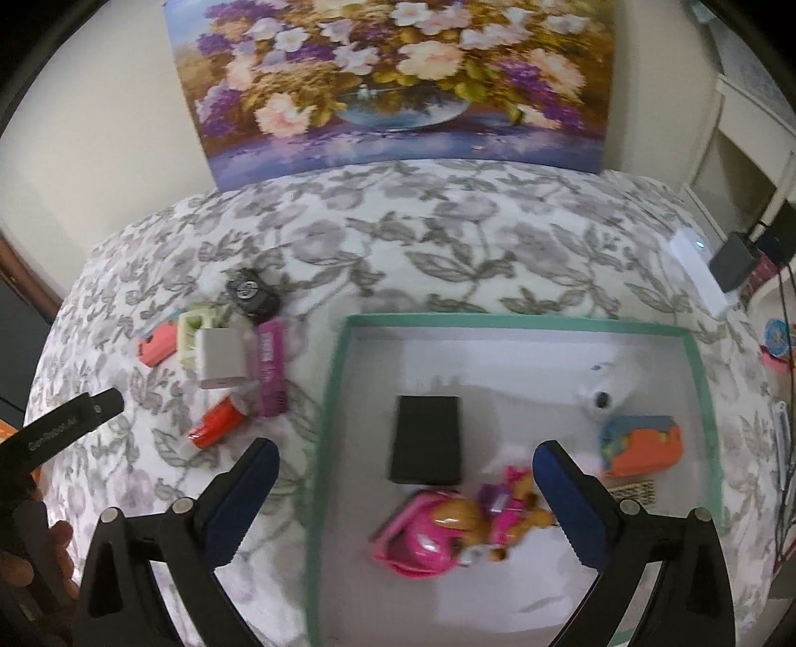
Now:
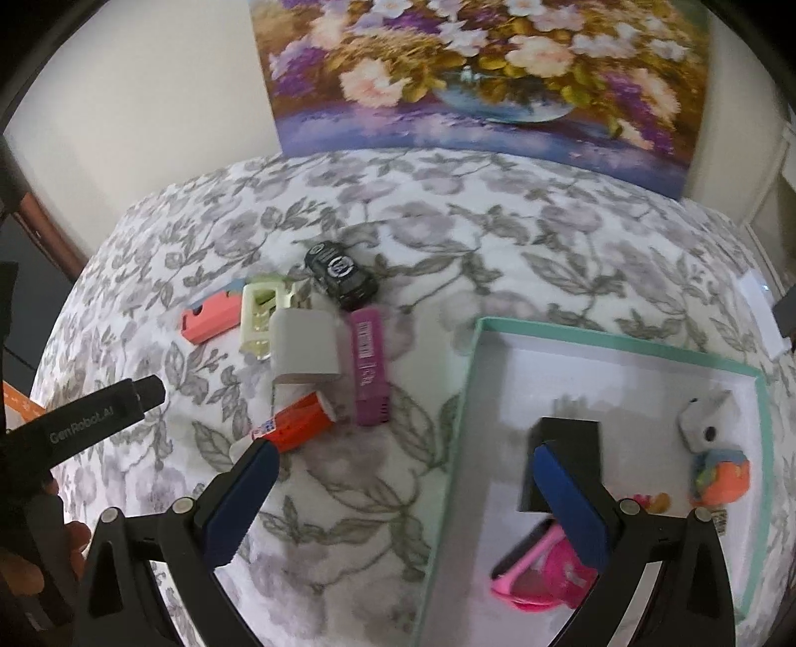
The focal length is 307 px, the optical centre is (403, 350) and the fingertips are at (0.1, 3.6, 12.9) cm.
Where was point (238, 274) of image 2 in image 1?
[179, 305]
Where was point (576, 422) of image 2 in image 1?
[432, 398]
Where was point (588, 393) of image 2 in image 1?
[460, 372]
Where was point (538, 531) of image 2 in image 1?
[408, 500]
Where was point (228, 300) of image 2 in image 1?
[171, 328]
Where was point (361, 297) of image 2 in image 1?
[265, 313]
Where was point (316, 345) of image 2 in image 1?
[227, 355]
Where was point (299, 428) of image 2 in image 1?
[221, 423]
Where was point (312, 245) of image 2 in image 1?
[232, 273]
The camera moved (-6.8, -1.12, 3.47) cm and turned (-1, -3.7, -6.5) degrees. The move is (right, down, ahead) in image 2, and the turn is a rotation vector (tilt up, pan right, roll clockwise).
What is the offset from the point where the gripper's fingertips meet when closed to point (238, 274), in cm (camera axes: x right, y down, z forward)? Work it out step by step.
Same point in image 1: (179, 305)
Lens distortion: too large to triangulate
Depth by eye ≈ 24.7 cm
Right of the camera ≈ -15.2 cm
Down from the camera ≈ -7.0 cm
Offset = (right, down, depth) - fingertips = (-15.2, -7.0, 24.7) - (0.1, 3.6, 12.9) = (-15.3, -10.6, 11.8) cm
Between the fingers? no
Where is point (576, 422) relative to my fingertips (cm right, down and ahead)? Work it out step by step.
Same point in image 1: (432, 398)
Lens distortion: too large to triangulate
Depth by eye ≈ 14.2 cm
Right of the camera ≈ 9.3 cm
Down from the camera ≈ 3.9 cm
Offset = (right, down, depth) - fingertips = (9.3, 3.9, 14.2) - (0.1, 3.6, 12.9) = (9.2, 0.3, 1.3) cm
Between the fingers? no
